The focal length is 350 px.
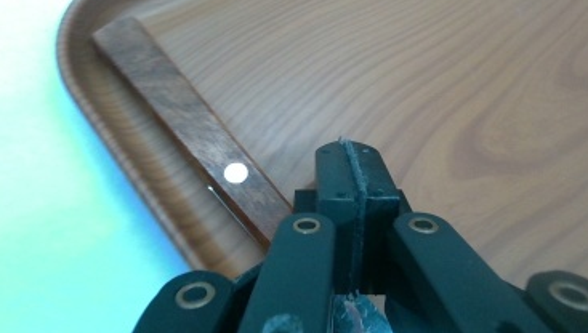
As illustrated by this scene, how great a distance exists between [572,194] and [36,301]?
182mm

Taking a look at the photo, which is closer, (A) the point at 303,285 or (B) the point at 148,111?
(A) the point at 303,285

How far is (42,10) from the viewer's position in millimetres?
120

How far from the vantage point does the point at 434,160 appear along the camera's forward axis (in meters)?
0.125

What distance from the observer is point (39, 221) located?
0.098 m

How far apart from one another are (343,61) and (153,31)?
2.70 inches

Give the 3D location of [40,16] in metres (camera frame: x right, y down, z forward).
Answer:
(-0.085, -0.050, 0.119)

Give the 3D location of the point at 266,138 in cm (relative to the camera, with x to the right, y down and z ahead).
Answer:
(-0.9, -0.9, 11.6)

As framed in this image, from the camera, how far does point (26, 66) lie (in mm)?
112

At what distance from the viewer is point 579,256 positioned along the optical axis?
0.122 metres

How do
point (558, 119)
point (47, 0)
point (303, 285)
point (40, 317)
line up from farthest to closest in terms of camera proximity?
point (558, 119) > point (47, 0) > point (40, 317) > point (303, 285)

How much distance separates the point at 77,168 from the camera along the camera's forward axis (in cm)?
10.4

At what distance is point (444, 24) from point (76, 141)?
0.148m

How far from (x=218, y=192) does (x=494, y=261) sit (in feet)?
0.311

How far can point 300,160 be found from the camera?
0.116 meters

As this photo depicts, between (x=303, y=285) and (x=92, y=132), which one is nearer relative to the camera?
(x=303, y=285)

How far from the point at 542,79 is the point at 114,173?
0.174 metres

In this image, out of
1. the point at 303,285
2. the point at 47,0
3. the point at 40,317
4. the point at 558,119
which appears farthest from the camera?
the point at 558,119

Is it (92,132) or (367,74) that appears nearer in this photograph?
(92,132)

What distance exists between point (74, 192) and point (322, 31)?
101mm

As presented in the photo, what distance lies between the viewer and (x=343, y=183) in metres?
0.082

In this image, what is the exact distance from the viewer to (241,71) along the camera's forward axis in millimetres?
122

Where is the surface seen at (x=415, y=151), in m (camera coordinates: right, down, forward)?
(0.044, -0.006, 0.125)
